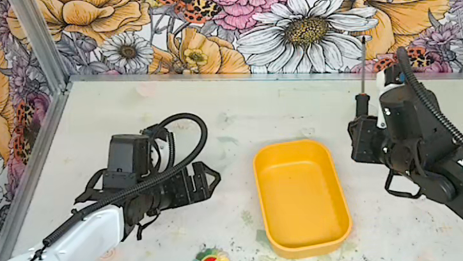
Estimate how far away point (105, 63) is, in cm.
125.2
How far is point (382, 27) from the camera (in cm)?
116.6
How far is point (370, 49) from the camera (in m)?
1.227
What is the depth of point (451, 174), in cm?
54.7
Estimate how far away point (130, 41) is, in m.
1.202
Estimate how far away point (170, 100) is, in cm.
121.7
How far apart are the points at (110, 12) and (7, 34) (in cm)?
22.3
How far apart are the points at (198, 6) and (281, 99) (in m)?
0.299
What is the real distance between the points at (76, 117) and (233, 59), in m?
0.407
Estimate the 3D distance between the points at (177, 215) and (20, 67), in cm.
50.3
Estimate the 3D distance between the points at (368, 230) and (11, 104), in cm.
80.6
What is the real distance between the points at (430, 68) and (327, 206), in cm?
52.1
